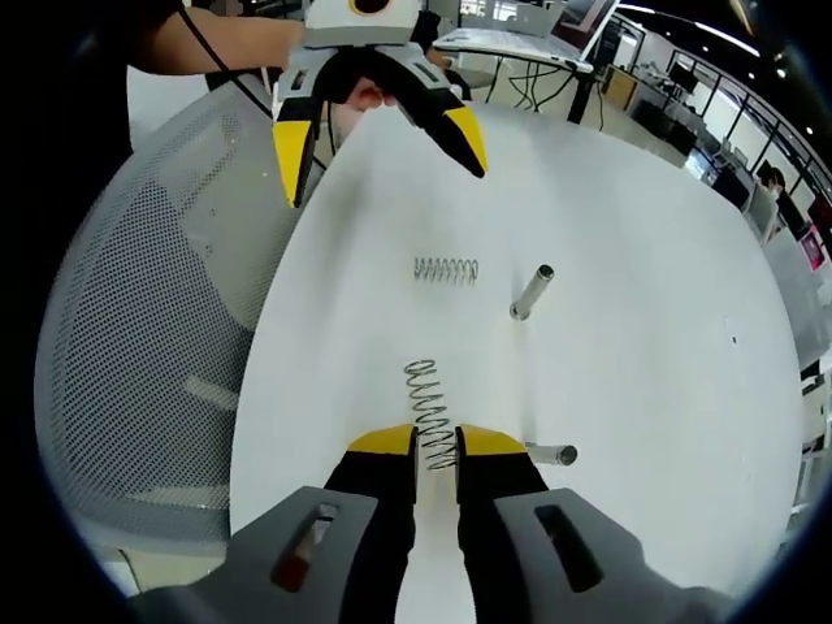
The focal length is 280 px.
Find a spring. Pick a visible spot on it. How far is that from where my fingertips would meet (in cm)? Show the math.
Where the fingertips would meet: pixel (435, 433), depth: about 12.5 cm
Spring: pixel (434, 269), depth: about 23.1 cm
Forward = object depth - fingertip depth = 23.1 - 12.5 = 10.6 cm
Right of the fingertips: about 0.3 cm
Down from the fingertips: about -9.4 cm
Total distance = sqrt(forward^2 + right^2 + down^2) = sqrt(10.6^2 + 0.3^2 + (-9.4)^2) = 14.2 cm
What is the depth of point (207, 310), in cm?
18.1
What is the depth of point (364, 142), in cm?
33.7
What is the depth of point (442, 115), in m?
0.14
